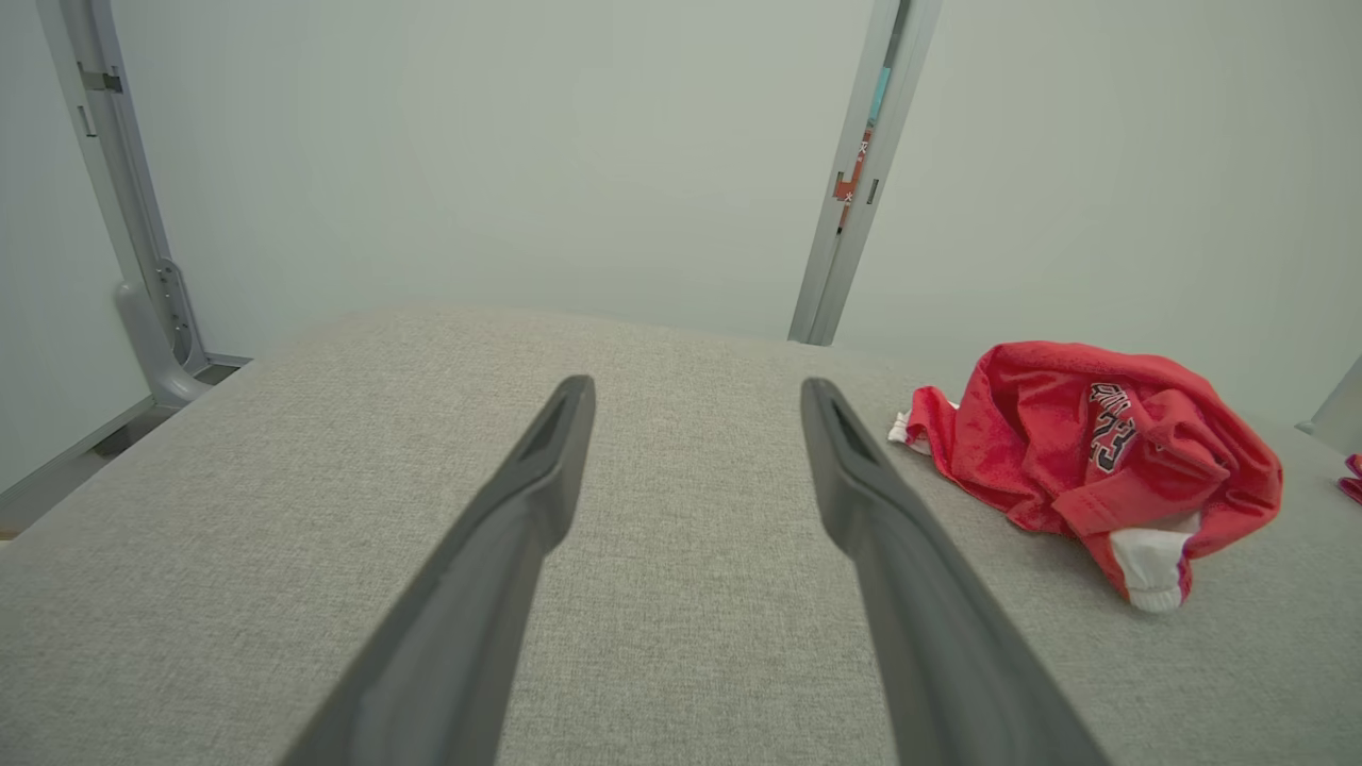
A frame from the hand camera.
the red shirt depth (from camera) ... 285 mm.
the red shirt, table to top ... 107 mm.
